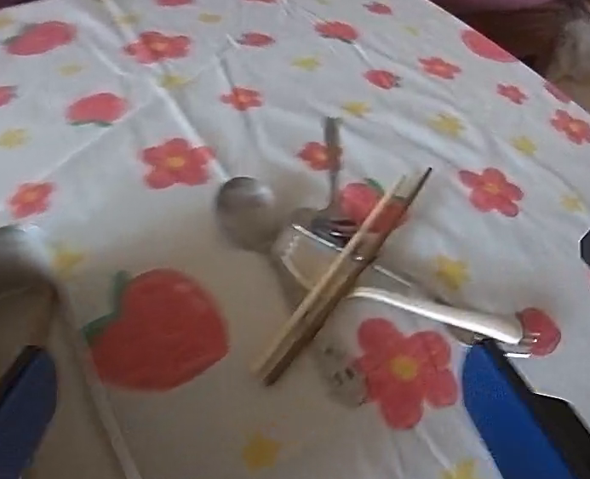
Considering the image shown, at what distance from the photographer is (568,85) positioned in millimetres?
1587

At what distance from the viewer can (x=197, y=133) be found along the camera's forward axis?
15.59 inches

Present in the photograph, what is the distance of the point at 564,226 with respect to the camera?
0.374 meters

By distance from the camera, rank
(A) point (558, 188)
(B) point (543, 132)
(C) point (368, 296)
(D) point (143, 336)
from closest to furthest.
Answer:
(D) point (143, 336) → (C) point (368, 296) → (A) point (558, 188) → (B) point (543, 132)

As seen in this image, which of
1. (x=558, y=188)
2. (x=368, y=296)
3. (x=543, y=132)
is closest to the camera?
(x=368, y=296)

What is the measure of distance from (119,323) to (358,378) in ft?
0.442

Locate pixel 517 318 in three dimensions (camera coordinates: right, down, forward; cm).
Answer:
(14.3, 5.2, 31.3)

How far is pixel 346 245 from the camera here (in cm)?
33.2

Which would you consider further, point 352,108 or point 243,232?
point 352,108

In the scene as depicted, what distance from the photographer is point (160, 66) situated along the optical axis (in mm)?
456

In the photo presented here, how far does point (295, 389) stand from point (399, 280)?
0.324ft

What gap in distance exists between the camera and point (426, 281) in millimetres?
325

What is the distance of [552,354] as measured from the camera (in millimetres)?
297

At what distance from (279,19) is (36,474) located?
19.76 inches

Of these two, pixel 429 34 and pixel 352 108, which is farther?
pixel 429 34

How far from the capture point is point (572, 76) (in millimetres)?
1592

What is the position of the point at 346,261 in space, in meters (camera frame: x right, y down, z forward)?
(0.033, 0.014, 0.327)

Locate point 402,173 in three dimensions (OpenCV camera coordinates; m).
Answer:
(0.082, -0.049, 0.392)

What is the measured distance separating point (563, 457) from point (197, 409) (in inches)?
8.24

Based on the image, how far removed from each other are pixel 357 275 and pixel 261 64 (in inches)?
9.92

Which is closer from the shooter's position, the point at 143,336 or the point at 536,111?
the point at 143,336

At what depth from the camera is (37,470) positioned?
217 mm

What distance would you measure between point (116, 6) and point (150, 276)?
39.1 centimetres
